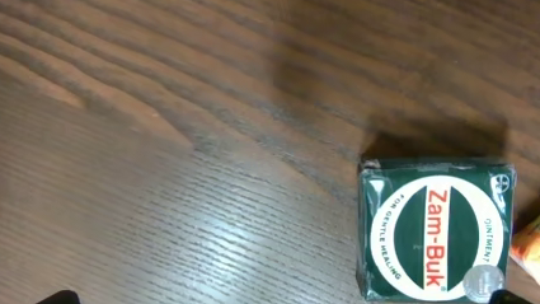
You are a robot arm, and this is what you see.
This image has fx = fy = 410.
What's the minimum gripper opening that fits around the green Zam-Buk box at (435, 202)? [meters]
0.062 meters.
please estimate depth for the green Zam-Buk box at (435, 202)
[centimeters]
17.2 centimeters.
